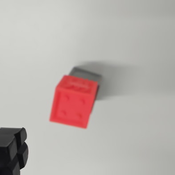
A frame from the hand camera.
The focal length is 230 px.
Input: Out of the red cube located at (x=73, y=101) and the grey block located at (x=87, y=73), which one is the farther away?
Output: My answer is the grey block.
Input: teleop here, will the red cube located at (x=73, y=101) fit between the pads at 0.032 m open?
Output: No
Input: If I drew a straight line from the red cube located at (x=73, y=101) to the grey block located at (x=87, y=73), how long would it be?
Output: Best guess: 0.098 m.
